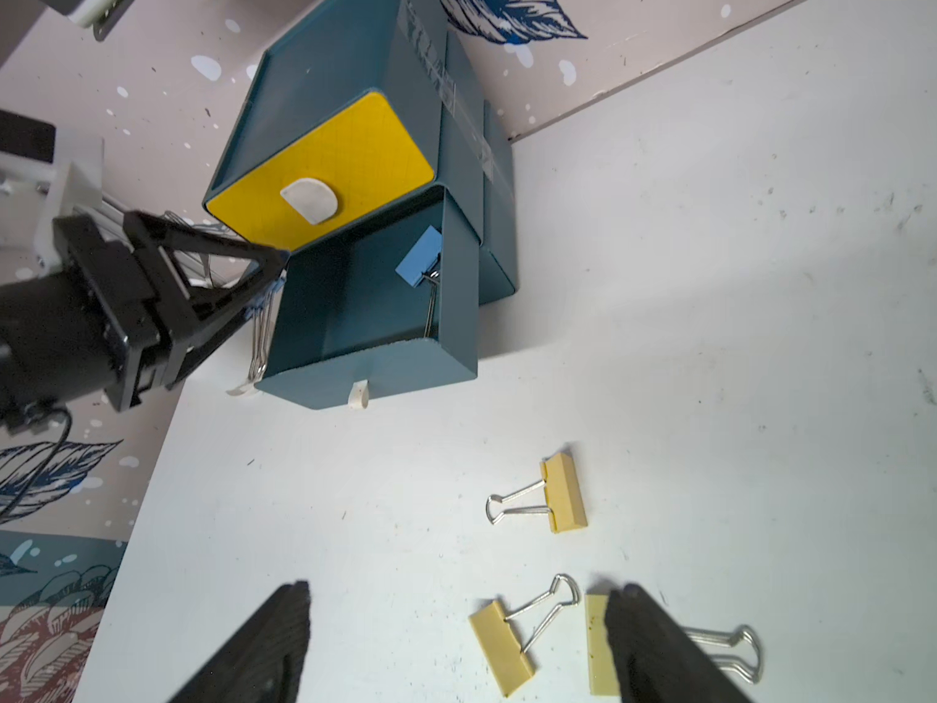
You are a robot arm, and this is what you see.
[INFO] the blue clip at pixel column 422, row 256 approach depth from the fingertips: 31.9cm.
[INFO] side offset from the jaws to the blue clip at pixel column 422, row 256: Left: 3.3cm.
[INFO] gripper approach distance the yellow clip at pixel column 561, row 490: 18.3cm.
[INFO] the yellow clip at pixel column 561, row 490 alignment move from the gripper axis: Right: 8.0cm; down: 13.2cm.
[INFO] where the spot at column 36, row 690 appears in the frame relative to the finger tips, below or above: Below.
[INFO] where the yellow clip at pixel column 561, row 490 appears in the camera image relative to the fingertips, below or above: Above.
